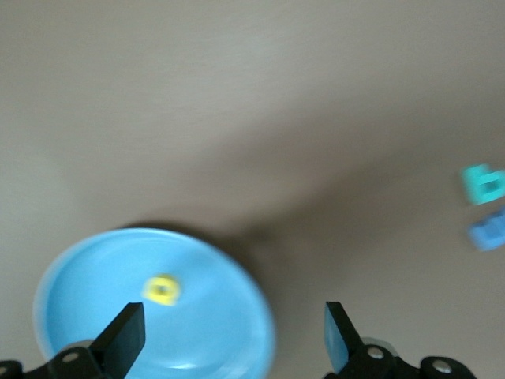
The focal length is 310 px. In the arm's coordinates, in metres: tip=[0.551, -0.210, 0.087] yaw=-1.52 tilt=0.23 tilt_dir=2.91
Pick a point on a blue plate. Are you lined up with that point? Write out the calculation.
Blue plate: at (215, 333)
Going straight down, the gripper lands at: (249, 233)
Offset right in the image ≈ -0.033 m
Offset up in the image ≈ -0.094 m
Image right, in the arm's axes = (cos(yaw), sin(yaw)) = (cos(-1.52), sin(-1.52)) = (0.051, -0.999)
Image up, in the arm's axes = (-sin(yaw), cos(yaw)) = (0.999, 0.051)
Move = offset right × image right + offset up × image up = -0.033 × (0.051, -0.999) + (-0.094) × (0.999, 0.051) = (-0.096, 0.028) m
Goal = tip + move = (0.551, -0.210) + (-0.096, 0.028) = (0.455, -0.182) m
Length of the move = √((-0.096)² + 0.028²) = 0.100 m
Lined up (within 0.02 m)? 0.100 ≥ 0.02, so no
